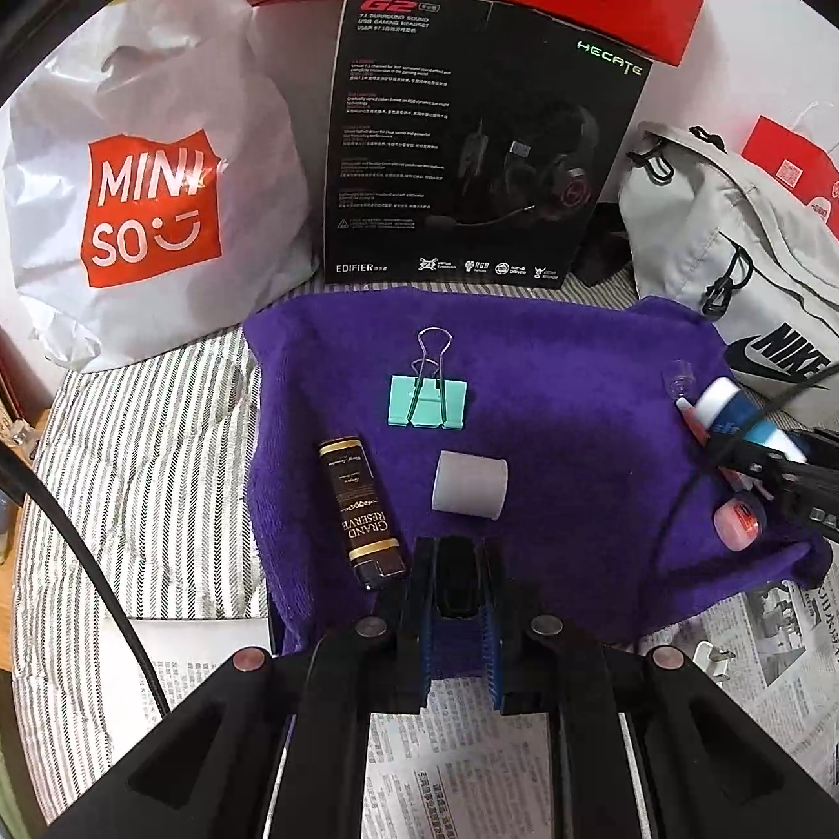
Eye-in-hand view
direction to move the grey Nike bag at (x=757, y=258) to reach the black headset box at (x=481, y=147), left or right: left
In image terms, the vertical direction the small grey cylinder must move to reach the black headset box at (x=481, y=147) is up.
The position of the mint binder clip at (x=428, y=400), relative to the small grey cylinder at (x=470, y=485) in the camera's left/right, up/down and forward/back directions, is 0.021 m left, 0.042 m up and 0.037 m forward.
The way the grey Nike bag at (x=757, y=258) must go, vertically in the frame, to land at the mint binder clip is down.
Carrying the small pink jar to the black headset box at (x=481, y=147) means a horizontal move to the left in the frame.
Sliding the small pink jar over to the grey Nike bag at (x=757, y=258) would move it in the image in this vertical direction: up.
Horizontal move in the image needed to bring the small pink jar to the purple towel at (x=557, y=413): left.
